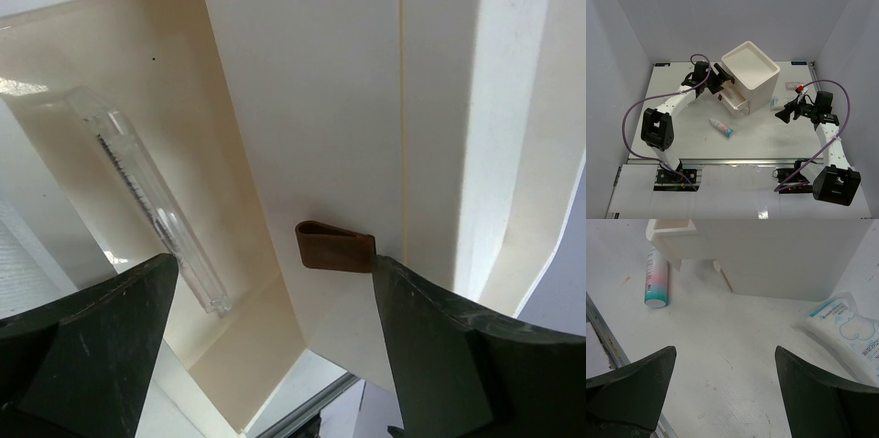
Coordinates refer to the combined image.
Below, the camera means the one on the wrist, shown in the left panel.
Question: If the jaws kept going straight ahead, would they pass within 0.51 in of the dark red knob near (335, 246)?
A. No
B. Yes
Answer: A

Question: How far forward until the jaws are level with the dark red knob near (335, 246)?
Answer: 0.009 m

